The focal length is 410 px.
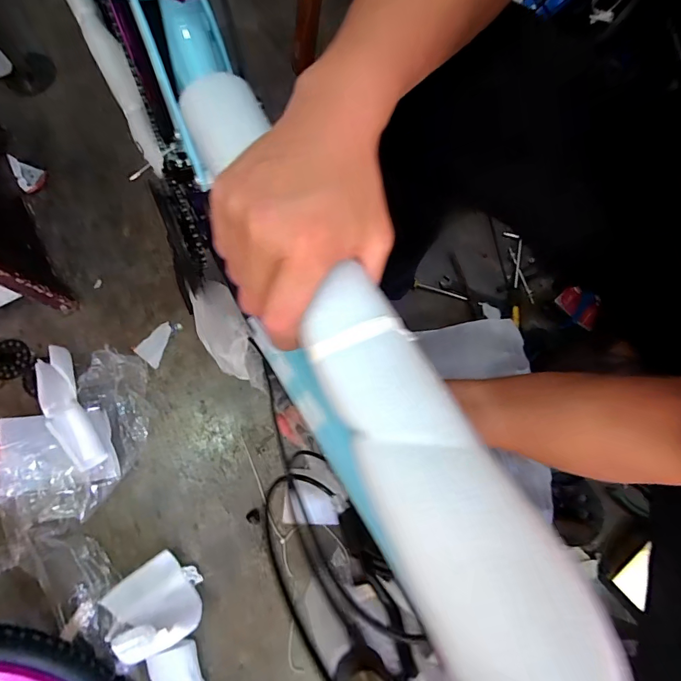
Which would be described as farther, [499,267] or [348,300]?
[499,267]

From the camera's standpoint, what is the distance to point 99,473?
0.676 m

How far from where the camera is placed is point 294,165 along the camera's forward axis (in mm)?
219

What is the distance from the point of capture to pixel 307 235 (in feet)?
0.680

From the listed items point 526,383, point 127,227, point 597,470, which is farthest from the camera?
point 127,227

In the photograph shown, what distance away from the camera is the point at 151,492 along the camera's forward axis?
717 millimetres

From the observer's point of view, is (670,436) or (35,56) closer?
(670,436)

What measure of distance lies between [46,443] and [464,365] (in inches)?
29.16

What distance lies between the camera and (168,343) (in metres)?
0.766

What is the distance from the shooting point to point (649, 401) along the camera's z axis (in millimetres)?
323

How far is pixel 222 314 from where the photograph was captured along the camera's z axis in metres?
0.620

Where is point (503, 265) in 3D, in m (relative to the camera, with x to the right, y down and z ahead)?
(0.330, -0.153, 0.827)

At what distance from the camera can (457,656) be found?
0.177 meters

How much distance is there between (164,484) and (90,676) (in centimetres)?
27.8

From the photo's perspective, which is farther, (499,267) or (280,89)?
(280,89)

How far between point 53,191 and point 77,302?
249 millimetres

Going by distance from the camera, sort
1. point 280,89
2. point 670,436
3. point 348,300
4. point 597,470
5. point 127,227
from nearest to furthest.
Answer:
point 348,300 < point 670,436 < point 597,470 < point 127,227 < point 280,89

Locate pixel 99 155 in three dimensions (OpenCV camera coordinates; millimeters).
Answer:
(-506, -389, 839)

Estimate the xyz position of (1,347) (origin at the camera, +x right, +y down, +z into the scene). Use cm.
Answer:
(-63.9, 1.2, 75.6)

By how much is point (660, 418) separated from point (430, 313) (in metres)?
0.502

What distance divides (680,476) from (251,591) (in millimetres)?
638

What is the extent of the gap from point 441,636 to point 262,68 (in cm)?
101.2

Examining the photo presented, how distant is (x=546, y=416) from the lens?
35.7 cm
